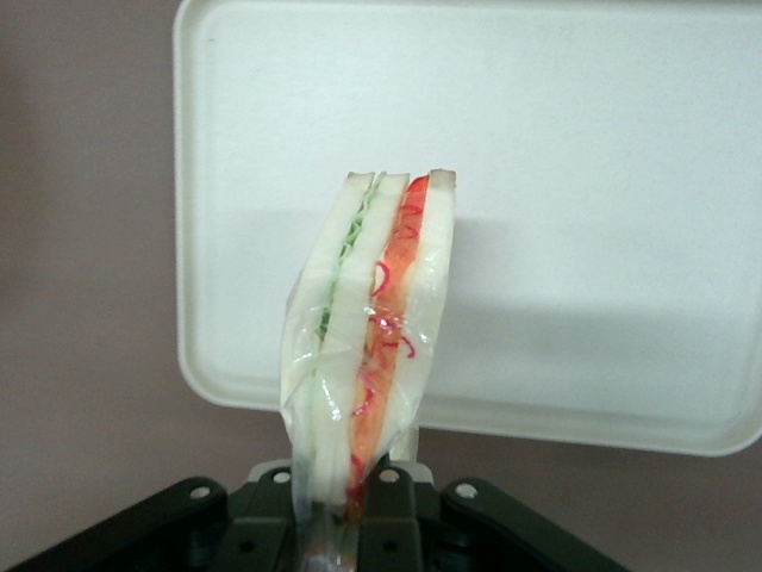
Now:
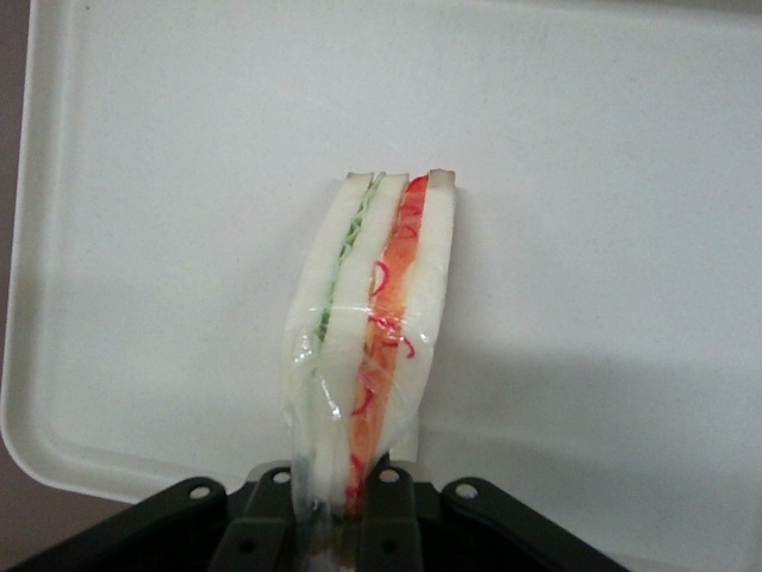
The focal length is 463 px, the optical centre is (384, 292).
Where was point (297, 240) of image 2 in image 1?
hidden
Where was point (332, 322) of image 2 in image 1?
moved
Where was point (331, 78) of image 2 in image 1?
[407, 77]
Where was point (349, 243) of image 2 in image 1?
moved
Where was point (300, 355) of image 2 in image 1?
moved
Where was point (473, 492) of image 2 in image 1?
on the gripper
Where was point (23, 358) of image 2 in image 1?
[189, 314]
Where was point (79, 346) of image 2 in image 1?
[229, 301]
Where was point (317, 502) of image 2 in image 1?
moved
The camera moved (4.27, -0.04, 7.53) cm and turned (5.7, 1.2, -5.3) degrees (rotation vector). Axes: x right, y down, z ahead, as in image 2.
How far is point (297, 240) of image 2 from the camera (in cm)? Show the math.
In image 1: hidden, so can't triangulate
Depth ~ 21.9 cm
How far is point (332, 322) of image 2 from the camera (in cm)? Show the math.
In image 1: it moved, so can't triangulate
Depth ~ 12.8 cm
